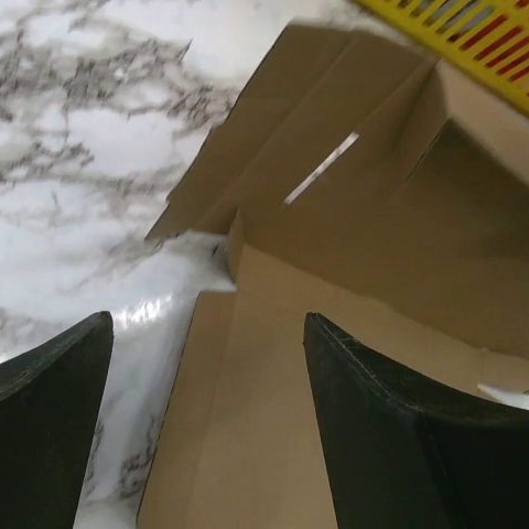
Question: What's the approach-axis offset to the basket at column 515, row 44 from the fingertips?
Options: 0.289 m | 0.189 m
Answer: 0.289 m

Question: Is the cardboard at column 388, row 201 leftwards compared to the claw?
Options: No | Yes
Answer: No

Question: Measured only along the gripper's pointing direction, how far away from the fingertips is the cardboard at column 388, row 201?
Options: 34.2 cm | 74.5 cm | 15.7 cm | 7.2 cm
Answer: 7.2 cm

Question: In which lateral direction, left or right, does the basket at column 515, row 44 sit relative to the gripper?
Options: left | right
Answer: right

